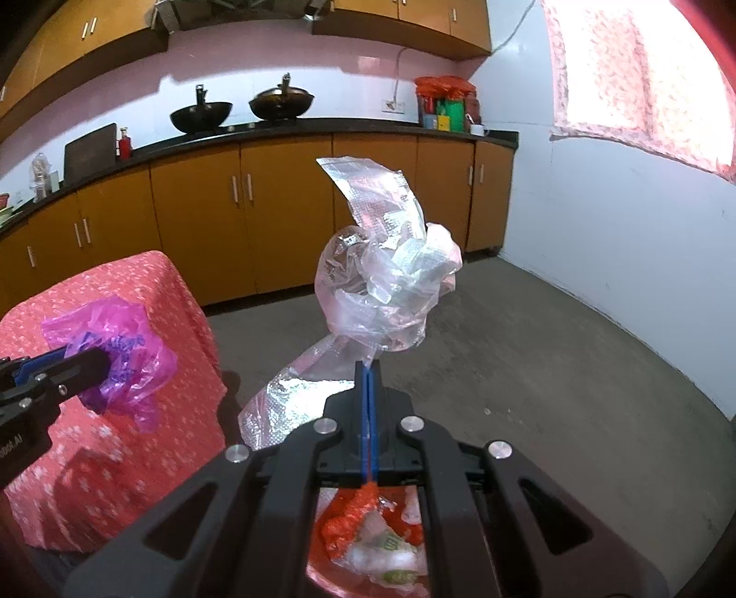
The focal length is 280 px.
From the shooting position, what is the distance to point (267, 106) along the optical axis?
3.341 ft

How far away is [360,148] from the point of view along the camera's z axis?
42.85 inches

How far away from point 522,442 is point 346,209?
1.11 m

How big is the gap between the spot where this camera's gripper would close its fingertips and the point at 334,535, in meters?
0.40

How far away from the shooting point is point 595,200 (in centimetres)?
102.8

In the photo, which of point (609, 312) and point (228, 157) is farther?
point (609, 312)

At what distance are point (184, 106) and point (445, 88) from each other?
61.93 inches

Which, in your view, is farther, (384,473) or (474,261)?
(474,261)

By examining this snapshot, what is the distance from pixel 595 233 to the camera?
1083 millimetres

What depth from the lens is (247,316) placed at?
3.854 feet

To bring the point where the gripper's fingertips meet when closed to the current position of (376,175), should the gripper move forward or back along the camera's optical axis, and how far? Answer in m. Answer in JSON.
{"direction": "forward", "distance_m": 0.023}

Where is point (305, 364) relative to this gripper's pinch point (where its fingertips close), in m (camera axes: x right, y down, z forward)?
(-0.030, -0.006, 0.002)

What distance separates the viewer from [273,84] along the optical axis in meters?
1.20

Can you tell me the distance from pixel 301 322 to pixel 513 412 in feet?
2.83

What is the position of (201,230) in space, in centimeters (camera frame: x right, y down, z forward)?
(-66.0, -28.2, 96.8)

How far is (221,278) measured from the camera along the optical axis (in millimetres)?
1097

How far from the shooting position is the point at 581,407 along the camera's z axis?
2.229 ft

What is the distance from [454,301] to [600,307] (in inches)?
34.43

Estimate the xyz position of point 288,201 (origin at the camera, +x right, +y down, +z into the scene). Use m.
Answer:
(-0.318, -0.406, 1.078)

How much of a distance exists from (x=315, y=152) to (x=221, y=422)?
3.404ft

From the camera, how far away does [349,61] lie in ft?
4.22

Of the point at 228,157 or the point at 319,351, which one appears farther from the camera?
the point at 228,157

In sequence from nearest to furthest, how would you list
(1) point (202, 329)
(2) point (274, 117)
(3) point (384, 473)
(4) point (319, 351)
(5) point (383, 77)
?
1. (3) point (384, 473)
2. (4) point (319, 351)
3. (1) point (202, 329)
4. (2) point (274, 117)
5. (5) point (383, 77)

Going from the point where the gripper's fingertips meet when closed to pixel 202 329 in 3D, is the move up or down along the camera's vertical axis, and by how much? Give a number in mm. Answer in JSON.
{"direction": "down", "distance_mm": 35}

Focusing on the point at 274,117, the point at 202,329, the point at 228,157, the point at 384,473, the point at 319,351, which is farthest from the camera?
the point at 274,117

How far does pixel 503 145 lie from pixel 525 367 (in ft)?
4.23

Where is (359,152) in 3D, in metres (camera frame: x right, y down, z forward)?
(-0.029, -0.635, 1.097)
